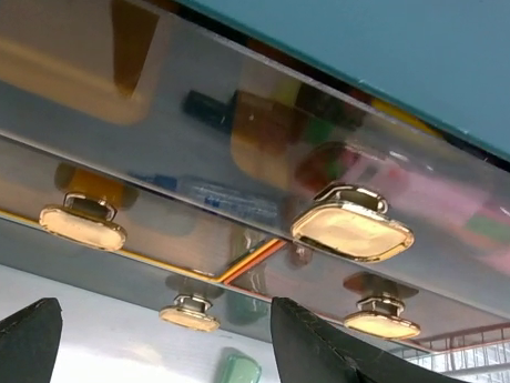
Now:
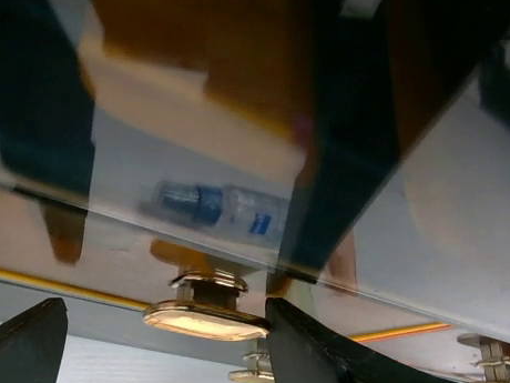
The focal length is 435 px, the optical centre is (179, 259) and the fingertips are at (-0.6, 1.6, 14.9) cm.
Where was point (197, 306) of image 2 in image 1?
[68, 210]
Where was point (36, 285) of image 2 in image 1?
out of view
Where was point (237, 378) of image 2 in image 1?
[166, 315]
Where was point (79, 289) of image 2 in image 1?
[20, 216]
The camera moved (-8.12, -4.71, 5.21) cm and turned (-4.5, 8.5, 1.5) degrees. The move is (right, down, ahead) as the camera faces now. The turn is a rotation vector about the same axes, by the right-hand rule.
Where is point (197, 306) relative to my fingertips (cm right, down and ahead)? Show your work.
Same point in image 1: (68, 210)
Lens distortion: small
Without the rotation = (68, 210) rotated by (4.5, -8.5, -1.5) degrees = (-8, 175)
Parallax in x = -8 − 197 = -205 px
Pixels from centre = -8 − 179 = -187 px
Depth = (focal length × move right − pixels from centre × move ahead) ÷ parallax = (435 × (-8.12) − (-187) × 5.21) ÷ (-205) = (-3532.2 − (-974.27)) ÷ (-205) = -2557.93 ÷ (-205) = 12.5 cm
Right of the camera = (x − centre x) × depth ÷ focal length = (197 − 179) × 12.5 ÷ 435 = 0.5 cm
Down from the camera = (y − centre y) × depth ÷ focal length = (306 − 259) × 12.5 ÷ 435 = 1.4 cm
Offset = (right, down, depth) − fingertips = (0.5, 1.4, 12.5) − (-0.6, 1.6, 14.9) = (1.1, -0.2, -2.4) cm
Is that point where the fingertips would close? no
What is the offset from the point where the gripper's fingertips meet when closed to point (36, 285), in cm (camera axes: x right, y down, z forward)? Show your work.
Same point in image 1: out of view, so can't triangulate
Depth by eye ≈ 14.8 cm
Right of the camera = (x − centre x) × depth ÷ focal length = (36 − 179) × 14.8 ÷ 435 = -4.9 cm
Down from the camera = (y − centre y) × depth ÷ focal length = (285 − 259) × 14.8 ÷ 435 = 0.9 cm
Offset = (right, down, depth) − fingertips = (-4.9, 0.9, 14.8) − (-0.6, 1.6, 14.9) = (-4.3, -0.7, -0.1) cm
Is that point where the fingertips would close? maybe
